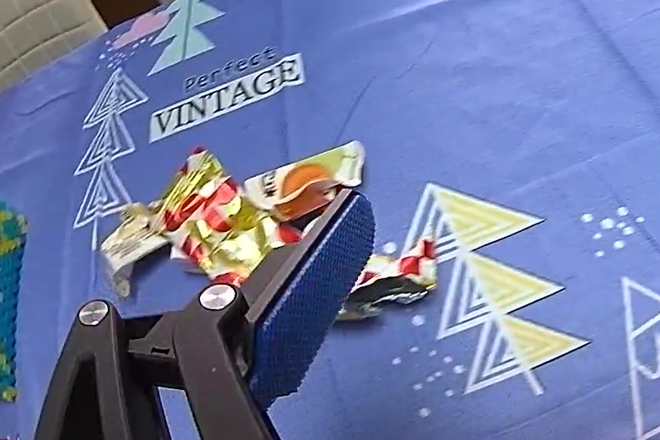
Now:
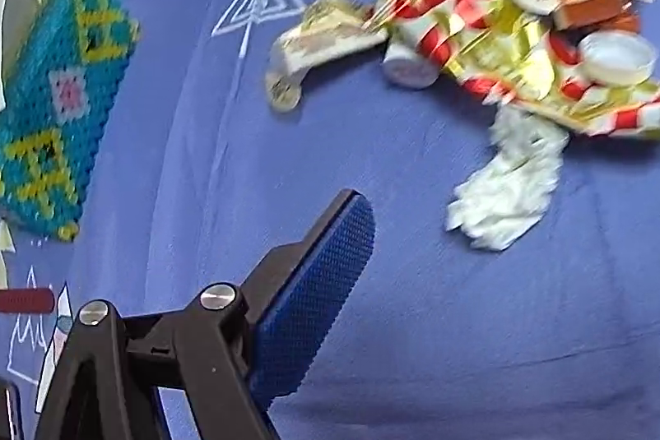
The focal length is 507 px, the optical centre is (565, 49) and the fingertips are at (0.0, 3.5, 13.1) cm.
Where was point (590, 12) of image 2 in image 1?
[300, 207]
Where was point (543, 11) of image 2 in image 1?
[270, 207]
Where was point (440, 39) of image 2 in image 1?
[194, 244]
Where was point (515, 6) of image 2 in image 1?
[251, 205]
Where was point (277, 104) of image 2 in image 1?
[120, 291]
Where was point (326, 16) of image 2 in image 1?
[134, 220]
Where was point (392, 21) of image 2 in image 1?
[164, 231]
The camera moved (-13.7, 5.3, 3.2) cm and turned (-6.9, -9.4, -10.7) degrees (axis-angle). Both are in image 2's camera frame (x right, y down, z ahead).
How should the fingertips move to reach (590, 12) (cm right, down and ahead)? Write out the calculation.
In image 1: (300, 207)
Lens distortion: too large to triangulate
Estimated depth ≈ 26.6 cm
Right of the camera = (x - centre x) × depth / focal length = (590 - 565) × 26.6 / 507 = 1.3 cm
Down from the camera = (y - centre y) × depth / focal length = (12 - 49) × 26.6 / 507 = -1.9 cm
Offset = (right, down, depth) - fingertips = (1.3, -1.9, 26.6) - (0.0, 3.5, 13.1) = (1.3, -5.4, 13.5) cm
Would closing now pinch that exact spot? no
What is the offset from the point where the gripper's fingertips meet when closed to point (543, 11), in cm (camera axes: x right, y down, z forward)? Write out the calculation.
In image 1: (270, 207)
Lens distortion: too large to triangulate
Estimated depth ≈ 26.9 cm
Right of the camera = (x - centre x) × depth / focal length = (543 - 565) × 26.9 / 507 = -1.2 cm
Down from the camera = (y - centre y) × depth / focal length = (11 - 49) × 26.9 / 507 = -2.0 cm
Offset = (right, down, depth) - fingertips = (-1.2, -2.0, 26.9) - (0.0, 3.5, 13.1) = (-1.2, -5.5, 13.8) cm
Would closing now pinch that exact spot? no
